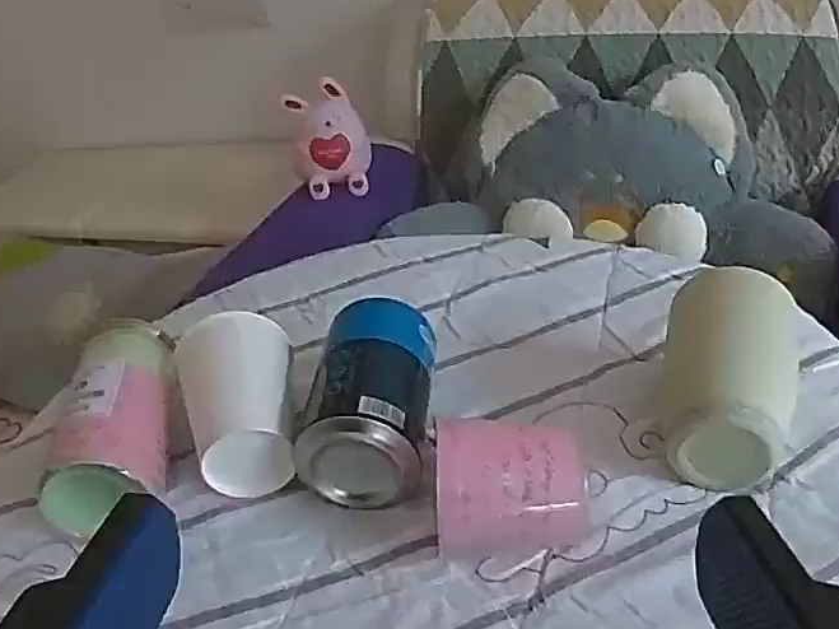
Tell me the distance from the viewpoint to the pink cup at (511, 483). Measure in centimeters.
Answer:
33.1 centimeters
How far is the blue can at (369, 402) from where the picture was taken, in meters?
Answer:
0.377 meters
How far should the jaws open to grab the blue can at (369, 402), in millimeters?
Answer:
59 millimeters
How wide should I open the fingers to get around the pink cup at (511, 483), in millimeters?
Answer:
65 millimeters
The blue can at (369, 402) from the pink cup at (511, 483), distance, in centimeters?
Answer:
8.4 centimeters
